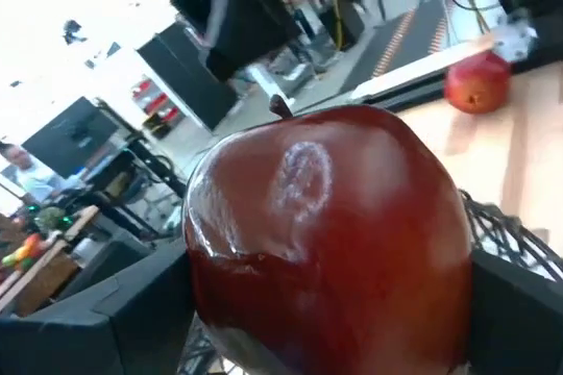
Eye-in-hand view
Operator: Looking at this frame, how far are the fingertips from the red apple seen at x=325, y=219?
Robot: 45 millimeters
